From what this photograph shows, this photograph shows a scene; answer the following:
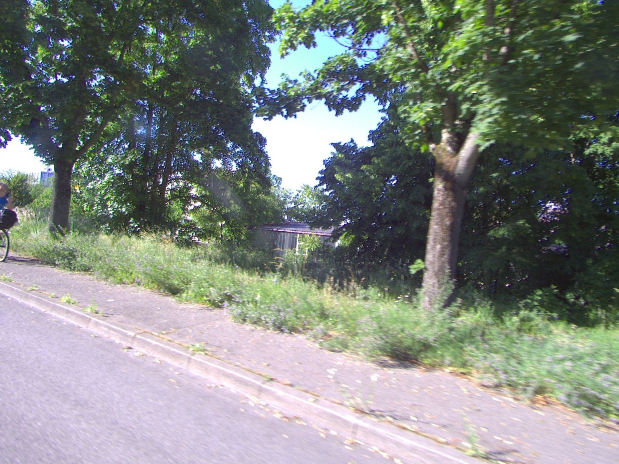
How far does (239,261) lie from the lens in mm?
11802

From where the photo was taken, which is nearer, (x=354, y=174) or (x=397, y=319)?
(x=397, y=319)

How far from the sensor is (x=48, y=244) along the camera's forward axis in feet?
34.9

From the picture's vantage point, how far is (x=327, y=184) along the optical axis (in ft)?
54.2

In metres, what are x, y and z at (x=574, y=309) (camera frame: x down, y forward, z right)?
(2.09, 10.57, 7.37)

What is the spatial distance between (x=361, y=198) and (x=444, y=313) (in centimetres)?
736

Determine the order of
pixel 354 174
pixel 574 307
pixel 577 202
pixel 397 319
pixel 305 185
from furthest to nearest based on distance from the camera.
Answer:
1. pixel 305 185
2. pixel 354 174
3. pixel 574 307
4. pixel 577 202
5. pixel 397 319

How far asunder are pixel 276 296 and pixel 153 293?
2.37 meters

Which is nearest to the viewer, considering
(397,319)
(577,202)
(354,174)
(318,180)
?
(397,319)

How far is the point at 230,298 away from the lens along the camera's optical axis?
660cm

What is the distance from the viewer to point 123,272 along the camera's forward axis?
7416 millimetres

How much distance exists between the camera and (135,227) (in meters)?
15.7

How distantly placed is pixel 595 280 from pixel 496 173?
12.5 ft

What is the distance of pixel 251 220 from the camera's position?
16.6m

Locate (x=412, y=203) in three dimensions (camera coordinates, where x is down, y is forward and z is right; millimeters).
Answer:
(-897, 12457, 3353)

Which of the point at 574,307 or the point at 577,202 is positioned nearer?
the point at 577,202

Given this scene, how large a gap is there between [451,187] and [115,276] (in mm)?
6799

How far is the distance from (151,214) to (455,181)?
14071 millimetres

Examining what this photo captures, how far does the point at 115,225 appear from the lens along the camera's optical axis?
16.2 m

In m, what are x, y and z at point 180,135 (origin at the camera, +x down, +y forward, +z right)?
(-4.11, 17.07, -5.73)

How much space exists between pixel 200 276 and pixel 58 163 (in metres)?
8.31

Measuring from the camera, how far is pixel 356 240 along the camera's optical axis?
14.3 metres

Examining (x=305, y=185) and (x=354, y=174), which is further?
(x=305, y=185)
